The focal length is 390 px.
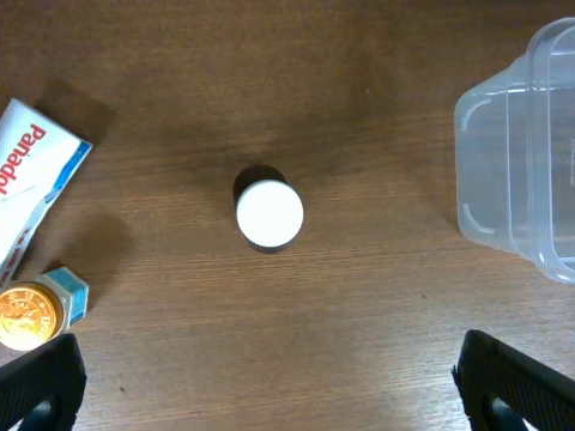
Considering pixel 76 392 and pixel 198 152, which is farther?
pixel 198 152

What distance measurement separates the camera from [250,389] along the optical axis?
0.29 metres

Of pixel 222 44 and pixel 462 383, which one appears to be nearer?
pixel 462 383

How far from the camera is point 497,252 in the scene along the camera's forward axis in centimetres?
30.3

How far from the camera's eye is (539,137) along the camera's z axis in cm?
19.8

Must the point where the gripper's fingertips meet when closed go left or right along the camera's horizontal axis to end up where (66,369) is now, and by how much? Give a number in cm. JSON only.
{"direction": "left", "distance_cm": 4.6}

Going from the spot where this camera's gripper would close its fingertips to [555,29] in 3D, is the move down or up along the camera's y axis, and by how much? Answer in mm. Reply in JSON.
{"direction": "up", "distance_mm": 126}

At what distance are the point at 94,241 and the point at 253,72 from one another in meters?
0.17

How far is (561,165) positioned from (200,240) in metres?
0.28

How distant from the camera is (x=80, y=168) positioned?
0.889 feet

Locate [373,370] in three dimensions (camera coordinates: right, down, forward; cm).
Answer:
(6.5, 11.8, 29.6)

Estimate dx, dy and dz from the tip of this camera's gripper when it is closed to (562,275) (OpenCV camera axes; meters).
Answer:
(0.146, -0.003, 0.108)

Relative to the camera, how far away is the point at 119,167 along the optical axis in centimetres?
27.3

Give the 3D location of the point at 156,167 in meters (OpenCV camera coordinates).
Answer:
(-0.094, -0.035, 0.276)

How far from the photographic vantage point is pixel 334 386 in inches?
11.56

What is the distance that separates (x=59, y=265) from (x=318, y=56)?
240 millimetres

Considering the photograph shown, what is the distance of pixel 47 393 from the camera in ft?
0.26

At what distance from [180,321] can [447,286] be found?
0.662ft

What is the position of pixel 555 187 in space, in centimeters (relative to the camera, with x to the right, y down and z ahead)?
(20.6, -2.2, 30.3)

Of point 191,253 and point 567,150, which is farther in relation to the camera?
point 567,150

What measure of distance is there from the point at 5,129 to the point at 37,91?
4.5cm

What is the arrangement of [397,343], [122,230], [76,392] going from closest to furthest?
[76,392]
[122,230]
[397,343]

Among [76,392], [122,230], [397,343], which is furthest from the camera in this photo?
[397,343]

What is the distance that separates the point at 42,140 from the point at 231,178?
0.405 feet

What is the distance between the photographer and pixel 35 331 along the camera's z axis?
22.1 centimetres

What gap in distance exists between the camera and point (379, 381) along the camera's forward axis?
0.30 meters

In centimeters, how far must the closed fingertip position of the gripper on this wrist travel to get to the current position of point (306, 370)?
21.3
